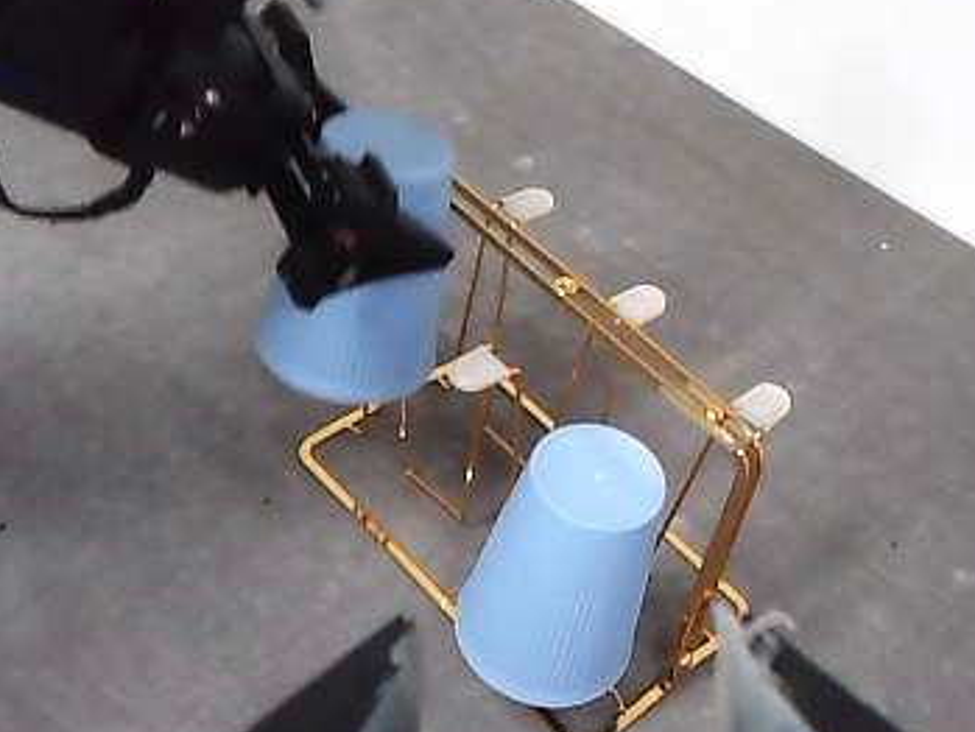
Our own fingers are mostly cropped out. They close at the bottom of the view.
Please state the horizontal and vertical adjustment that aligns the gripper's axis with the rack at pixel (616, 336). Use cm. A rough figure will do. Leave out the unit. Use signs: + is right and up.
[1, -9]
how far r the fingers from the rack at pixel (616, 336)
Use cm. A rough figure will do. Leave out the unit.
41
